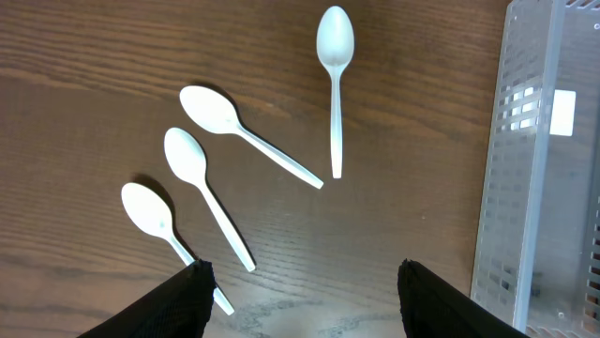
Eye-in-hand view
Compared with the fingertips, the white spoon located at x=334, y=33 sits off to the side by 31 millimeters to the right.
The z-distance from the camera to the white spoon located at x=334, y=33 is 299 millimeters.
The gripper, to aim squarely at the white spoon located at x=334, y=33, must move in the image up.
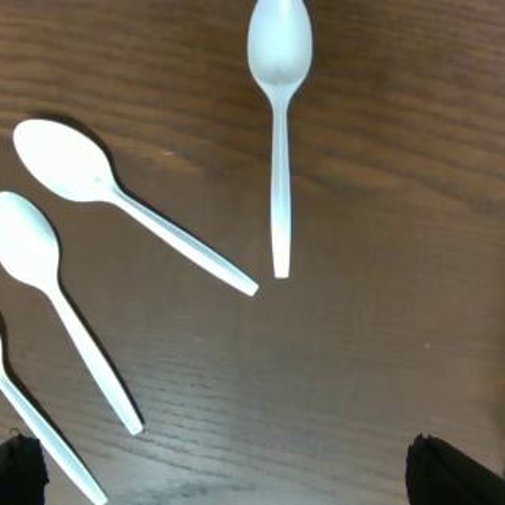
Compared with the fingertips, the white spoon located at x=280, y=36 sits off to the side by 35 millimeters to the right.
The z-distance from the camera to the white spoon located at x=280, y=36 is 291 millimeters.
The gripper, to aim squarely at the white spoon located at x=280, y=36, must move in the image up.
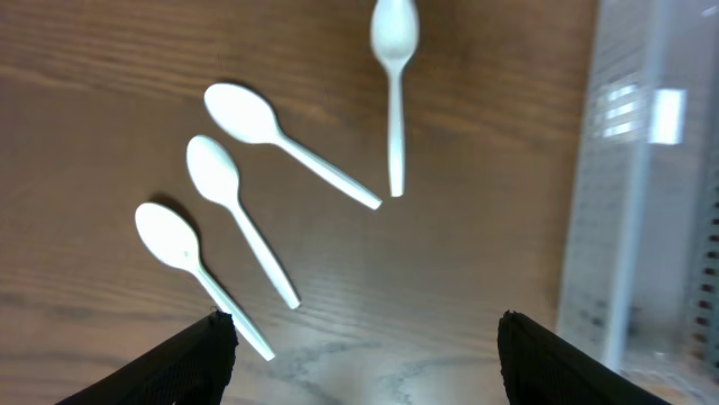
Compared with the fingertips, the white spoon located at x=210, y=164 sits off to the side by 128 millimeters to the left.
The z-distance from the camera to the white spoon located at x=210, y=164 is 308 millimeters.
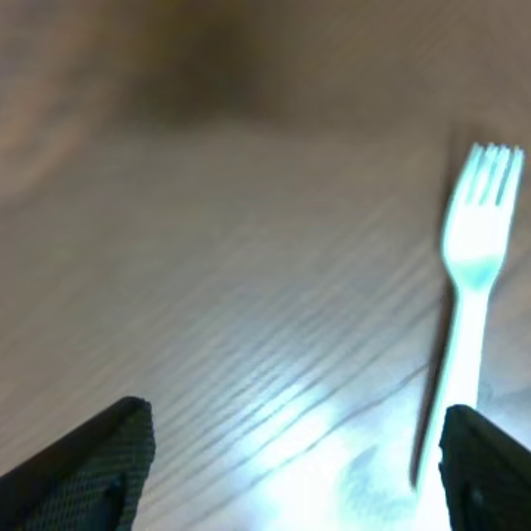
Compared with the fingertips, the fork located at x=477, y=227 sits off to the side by 75 millimeters to the right.
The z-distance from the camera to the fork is 196 millimeters.
